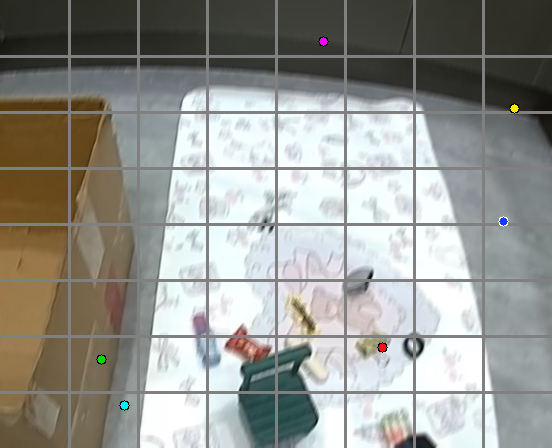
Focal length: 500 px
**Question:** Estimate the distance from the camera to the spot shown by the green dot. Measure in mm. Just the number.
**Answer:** 410

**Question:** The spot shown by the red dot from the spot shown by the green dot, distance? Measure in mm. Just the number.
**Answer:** 304

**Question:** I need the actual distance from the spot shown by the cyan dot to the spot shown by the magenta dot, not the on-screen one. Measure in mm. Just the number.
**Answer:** 592

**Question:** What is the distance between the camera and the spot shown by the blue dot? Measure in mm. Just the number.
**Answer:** 684

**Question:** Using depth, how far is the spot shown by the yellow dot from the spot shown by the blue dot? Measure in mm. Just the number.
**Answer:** 306

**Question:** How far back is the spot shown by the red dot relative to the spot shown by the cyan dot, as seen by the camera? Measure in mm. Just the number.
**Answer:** 81

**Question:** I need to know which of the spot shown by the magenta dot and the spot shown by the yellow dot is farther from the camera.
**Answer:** spot shown by the yellow dot

